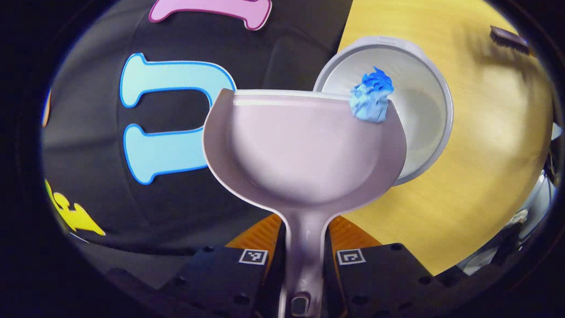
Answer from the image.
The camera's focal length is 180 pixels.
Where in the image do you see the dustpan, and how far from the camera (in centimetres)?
column 302, row 151, 16.7 cm

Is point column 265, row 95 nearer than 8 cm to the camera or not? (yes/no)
no

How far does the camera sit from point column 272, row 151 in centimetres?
16.9 cm

